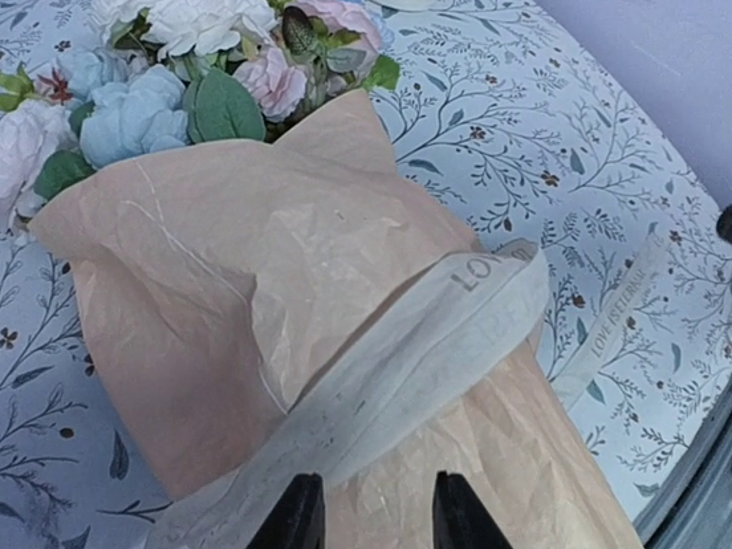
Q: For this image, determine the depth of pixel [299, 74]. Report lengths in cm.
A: 23.6 centimetres.
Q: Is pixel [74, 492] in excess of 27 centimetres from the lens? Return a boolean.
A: False
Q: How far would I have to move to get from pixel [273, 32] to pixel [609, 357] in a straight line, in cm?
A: 32.6 centimetres.
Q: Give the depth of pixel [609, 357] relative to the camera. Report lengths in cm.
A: 30.0 centimetres.
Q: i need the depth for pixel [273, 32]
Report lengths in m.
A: 0.254 metres.
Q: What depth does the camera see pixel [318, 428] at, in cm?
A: 13.5 centimetres.
